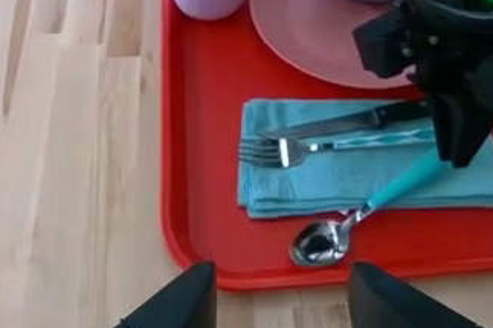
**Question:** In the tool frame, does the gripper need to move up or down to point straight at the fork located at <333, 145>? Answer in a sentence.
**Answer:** You'd move down.

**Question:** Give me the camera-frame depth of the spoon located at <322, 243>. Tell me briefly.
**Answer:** Looks like 419 millimetres.

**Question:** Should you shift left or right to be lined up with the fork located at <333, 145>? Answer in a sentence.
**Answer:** Pretty sure it's right.

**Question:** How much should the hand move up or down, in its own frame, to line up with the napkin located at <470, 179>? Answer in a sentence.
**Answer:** It's 76 millimetres down.

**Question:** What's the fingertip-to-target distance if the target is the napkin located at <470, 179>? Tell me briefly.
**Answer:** Approximately 385 millimetres.

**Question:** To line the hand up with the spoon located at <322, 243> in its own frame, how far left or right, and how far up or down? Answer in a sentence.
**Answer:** Move 55 millimetres right and 120 millimetres down.

